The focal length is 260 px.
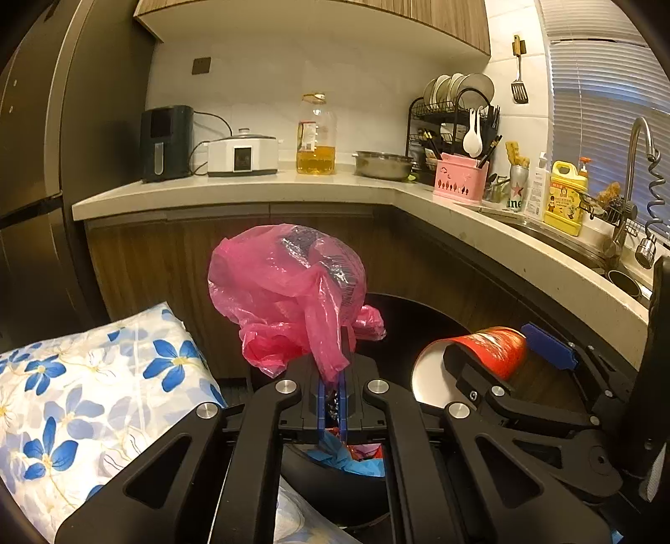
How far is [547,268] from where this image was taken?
0.828ft

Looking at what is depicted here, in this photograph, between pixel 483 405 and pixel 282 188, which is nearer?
pixel 483 405

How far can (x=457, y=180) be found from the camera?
0.647m

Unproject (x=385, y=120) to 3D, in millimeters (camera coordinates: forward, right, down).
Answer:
(1116, 263, -768)

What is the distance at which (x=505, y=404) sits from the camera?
0.081 metres

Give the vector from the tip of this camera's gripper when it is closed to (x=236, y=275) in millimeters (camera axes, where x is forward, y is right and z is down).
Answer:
(-8, -48, -34)

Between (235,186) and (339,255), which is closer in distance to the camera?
(339,255)

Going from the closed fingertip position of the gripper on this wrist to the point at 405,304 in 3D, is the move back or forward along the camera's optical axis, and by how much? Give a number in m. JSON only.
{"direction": "forward", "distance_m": 0.170}

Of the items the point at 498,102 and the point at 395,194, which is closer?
the point at 395,194

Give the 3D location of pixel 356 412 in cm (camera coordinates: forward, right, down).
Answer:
(7.0, 0.7, 4.2)

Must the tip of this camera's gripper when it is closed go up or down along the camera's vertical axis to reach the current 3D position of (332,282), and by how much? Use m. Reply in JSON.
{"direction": "up", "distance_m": 0.031}

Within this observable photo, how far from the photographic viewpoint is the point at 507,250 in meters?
0.325

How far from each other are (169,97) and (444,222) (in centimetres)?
125.3

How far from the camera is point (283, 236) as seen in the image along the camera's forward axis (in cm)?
12.7

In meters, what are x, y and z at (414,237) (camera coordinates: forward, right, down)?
(0.644, 0.211, -0.094)

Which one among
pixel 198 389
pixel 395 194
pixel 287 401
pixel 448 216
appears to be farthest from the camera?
pixel 395 194

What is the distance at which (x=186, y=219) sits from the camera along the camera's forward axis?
0.601 metres

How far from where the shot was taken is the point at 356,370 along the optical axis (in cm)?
9.0

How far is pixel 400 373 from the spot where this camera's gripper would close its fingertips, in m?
0.233

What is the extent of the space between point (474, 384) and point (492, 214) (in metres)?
0.710

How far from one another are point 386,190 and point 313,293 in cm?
63.7

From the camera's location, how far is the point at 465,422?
0.057m

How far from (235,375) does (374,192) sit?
0.789 meters

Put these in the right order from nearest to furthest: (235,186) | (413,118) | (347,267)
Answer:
(347,267), (235,186), (413,118)

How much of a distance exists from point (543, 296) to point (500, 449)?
0.347 meters

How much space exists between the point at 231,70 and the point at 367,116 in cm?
69.4

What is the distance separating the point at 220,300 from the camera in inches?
5.13
